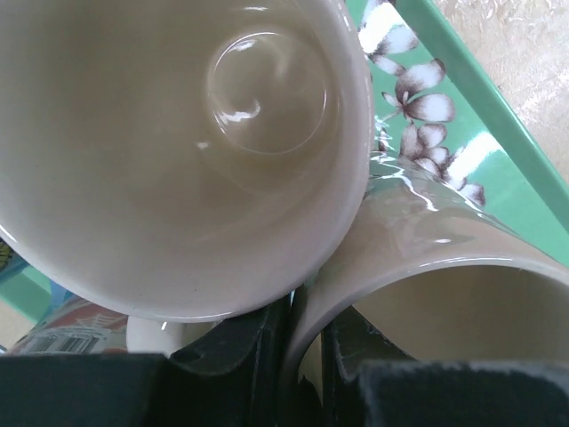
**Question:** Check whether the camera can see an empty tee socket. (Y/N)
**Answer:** N

**Question:** Now determine: pixel (x=286, y=409) or the green tray at (x=556, y=221), which is farther from the camera?
**Answer:** green tray at (x=556, y=221)

